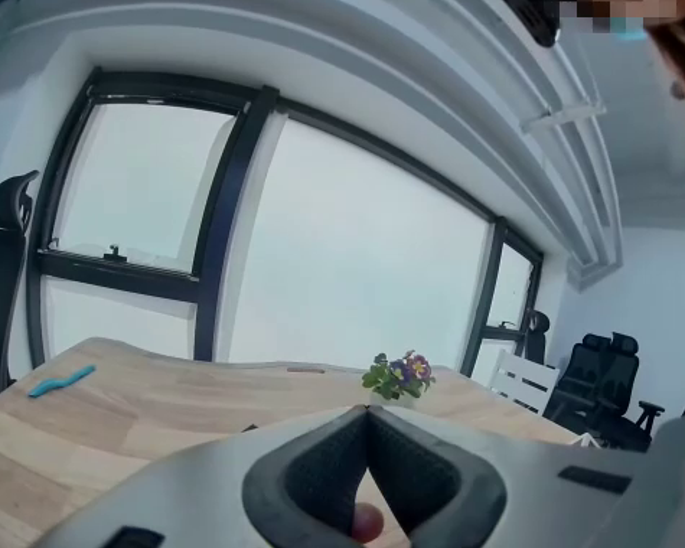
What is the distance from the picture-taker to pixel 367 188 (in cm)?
108.6

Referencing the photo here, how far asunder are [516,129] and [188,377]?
1.660 meters

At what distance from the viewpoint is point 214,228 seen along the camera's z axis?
76.1 centimetres

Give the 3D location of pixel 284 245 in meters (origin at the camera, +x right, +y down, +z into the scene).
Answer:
(-0.256, -0.127, 0.964)

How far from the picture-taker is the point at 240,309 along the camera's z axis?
90.6 cm

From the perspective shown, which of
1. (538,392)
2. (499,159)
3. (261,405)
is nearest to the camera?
(261,405)

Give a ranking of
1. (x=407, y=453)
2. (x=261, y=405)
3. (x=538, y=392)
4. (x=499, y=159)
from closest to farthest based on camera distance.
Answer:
(x=407, y=453) < (x=261, y=405) < (x=538, y=392) < (x=499, y=159)

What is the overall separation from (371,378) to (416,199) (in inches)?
42.19

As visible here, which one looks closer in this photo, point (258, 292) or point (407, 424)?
point (407, 424)

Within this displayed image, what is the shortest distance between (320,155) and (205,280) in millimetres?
749

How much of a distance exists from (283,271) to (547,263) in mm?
2395

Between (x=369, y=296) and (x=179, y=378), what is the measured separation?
895mm

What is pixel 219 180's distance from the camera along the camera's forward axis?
2.513ft

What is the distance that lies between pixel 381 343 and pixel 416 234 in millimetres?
663

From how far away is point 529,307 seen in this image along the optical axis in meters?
1.686

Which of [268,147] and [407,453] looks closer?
[407,453]

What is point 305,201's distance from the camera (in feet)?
3.228

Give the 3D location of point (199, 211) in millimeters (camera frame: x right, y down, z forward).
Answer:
(-582, -267, 813)

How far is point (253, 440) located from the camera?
0.202 ft

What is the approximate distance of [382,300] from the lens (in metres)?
1.155

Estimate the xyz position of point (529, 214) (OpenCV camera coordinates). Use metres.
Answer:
(1.250, -0.449, 1.167)

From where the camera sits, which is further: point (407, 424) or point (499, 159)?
point (499, 159)

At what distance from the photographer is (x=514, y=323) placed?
5.481ft
